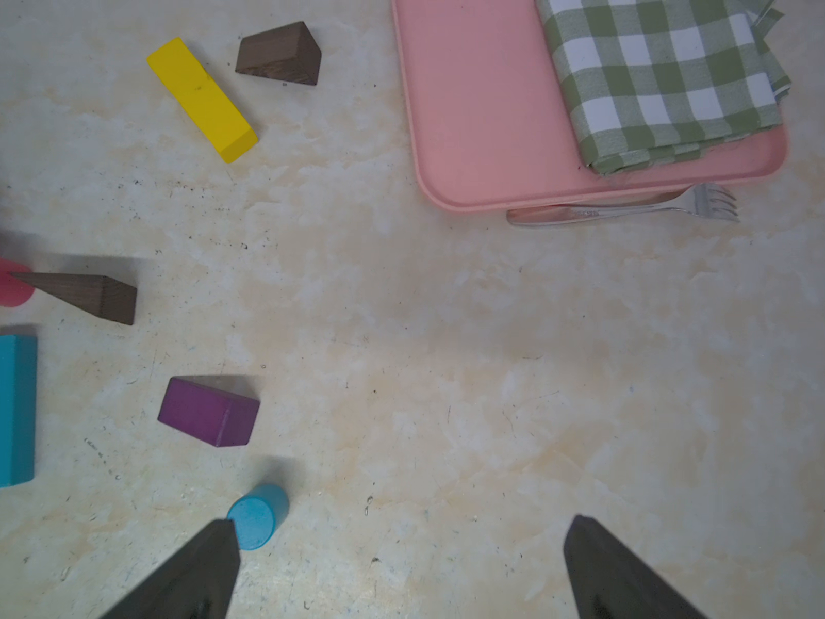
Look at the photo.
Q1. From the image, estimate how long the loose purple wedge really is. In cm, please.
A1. 6.2 cm.

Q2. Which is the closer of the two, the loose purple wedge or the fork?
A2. The loose purple wedge.

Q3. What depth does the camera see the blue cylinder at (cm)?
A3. 20.6 cm.

